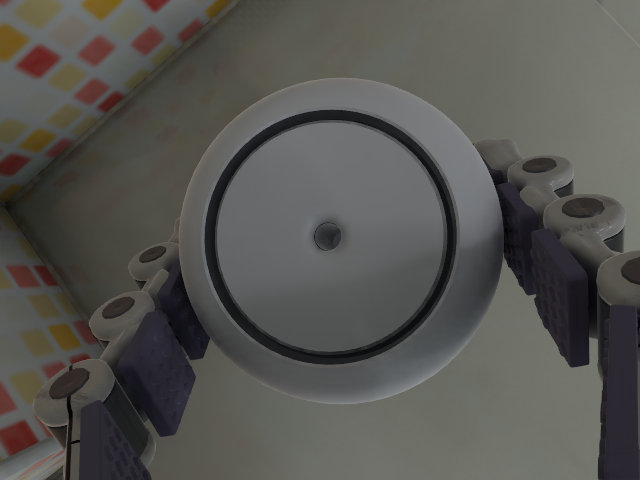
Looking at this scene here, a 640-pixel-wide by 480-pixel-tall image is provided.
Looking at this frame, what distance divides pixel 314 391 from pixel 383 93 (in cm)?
6.6

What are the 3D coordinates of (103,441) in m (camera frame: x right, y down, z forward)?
(-0.036, 0.034, 0.086)

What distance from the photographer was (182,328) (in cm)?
12.7

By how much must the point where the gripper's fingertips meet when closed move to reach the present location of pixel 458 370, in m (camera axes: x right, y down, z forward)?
(0.079, 0.085, 0.169)

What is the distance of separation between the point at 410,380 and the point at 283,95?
0.224 ft

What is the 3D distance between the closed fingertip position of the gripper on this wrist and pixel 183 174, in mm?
233

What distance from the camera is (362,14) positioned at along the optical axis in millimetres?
339

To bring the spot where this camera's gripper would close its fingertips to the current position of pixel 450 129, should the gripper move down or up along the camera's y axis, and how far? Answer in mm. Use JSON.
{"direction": "up", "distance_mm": 20}

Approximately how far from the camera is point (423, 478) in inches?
12.55

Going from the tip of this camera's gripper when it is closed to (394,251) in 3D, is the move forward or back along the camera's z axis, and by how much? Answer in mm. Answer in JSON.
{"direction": "back", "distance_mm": 43}

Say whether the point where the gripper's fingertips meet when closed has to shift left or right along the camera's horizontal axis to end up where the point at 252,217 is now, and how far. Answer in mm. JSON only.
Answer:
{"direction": "left", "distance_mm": 22}

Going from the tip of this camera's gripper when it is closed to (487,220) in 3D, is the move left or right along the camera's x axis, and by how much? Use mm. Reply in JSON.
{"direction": "right", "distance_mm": 27}

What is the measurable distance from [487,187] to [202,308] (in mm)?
68

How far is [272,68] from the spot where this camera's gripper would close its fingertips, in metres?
0.23

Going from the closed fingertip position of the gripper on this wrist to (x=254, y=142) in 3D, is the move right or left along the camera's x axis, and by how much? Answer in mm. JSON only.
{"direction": "left", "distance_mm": 22}

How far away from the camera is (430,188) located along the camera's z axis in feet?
0.35

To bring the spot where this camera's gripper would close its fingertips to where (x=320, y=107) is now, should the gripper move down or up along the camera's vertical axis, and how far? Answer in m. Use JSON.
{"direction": "up", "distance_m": 0.025}

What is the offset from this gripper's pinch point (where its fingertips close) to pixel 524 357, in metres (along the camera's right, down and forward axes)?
(0.118, 0.076, 0.163)

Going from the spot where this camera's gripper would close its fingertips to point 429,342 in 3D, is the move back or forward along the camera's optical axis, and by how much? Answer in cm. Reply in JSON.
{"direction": "back", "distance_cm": 4.6}

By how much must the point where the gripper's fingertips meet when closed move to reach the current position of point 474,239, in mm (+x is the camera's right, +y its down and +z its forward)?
(24, 3, -46)
